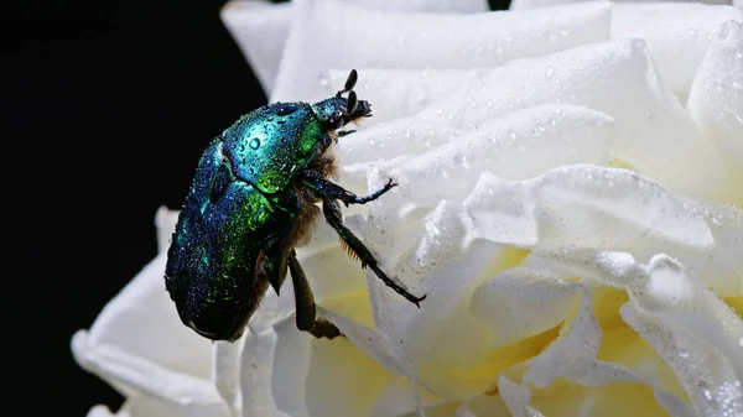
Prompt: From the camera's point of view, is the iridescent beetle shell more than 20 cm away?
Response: Nope.

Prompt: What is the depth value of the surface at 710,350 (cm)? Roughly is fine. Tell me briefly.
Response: Estimated at 8 cm.

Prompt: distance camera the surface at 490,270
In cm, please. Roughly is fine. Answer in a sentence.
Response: It's roughly 8 cm from the lens.

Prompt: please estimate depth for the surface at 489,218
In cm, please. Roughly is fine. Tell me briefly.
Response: Depth: 8 cm.

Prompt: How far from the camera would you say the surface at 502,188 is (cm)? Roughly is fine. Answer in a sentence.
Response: I'd say 8 cm.

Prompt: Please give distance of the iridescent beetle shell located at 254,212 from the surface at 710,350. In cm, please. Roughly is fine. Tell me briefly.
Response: About 3 cm.

